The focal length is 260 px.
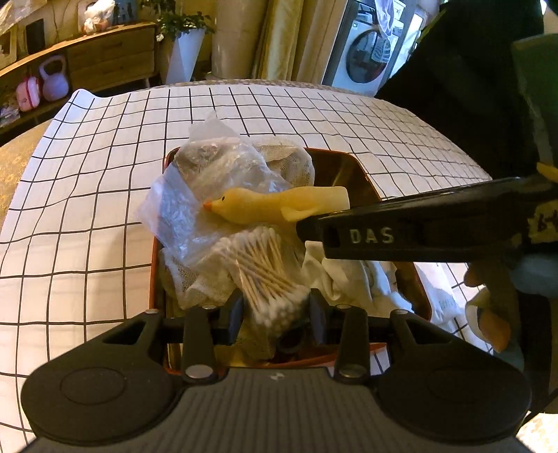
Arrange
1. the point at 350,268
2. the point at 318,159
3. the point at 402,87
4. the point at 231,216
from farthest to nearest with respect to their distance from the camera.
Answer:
the point at 402,87 → the point at 318,159 → the point at 231,216 → the point at 350,268

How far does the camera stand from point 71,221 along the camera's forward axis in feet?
0.681

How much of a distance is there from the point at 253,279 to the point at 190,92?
40.9 cm

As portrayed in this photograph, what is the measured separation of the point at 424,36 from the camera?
53.6 cm

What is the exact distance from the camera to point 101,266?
191mm

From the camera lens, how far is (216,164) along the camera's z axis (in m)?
0.189

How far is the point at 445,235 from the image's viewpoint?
80mm

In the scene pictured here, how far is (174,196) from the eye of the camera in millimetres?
171

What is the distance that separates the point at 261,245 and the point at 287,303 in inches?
1.50

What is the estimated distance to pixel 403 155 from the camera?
0.412 meters

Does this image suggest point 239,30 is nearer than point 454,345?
No

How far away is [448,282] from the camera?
0.253m

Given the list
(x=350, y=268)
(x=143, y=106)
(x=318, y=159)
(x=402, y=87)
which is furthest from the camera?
(x=402, y=87)

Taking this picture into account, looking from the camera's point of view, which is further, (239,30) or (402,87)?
(239,30)

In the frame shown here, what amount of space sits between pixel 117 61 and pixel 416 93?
137.1 cm

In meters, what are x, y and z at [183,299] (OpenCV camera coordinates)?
(-0.055, 0.040, 0.143)

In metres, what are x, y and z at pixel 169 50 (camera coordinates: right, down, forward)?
(-0.594, -1.003, 1.098)

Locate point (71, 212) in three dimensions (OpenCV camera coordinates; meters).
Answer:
(-0.219, -0.019, 0.214)

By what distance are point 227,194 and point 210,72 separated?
5.640 feet

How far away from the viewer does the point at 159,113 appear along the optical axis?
34.9 centimetres

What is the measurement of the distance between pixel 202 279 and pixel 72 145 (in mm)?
321

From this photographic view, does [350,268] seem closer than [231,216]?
Yes

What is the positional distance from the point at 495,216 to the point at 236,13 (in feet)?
5.292
